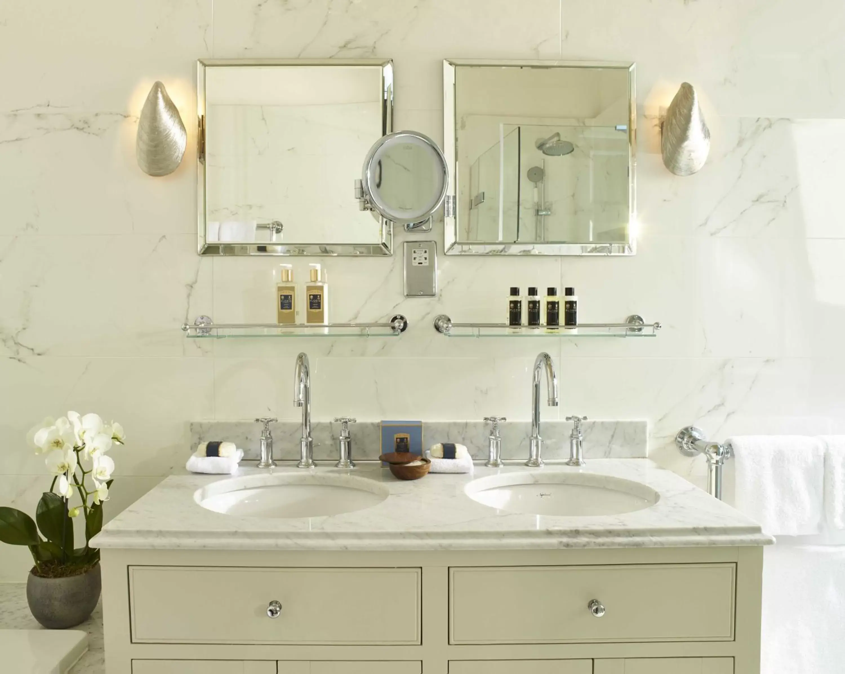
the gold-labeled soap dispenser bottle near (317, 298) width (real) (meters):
0.05
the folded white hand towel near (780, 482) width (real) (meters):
0.23
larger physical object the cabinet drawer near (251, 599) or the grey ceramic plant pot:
cabinet drawer
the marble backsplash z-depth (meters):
2.26
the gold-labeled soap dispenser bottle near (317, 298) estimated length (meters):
0.14
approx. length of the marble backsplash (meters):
1.12
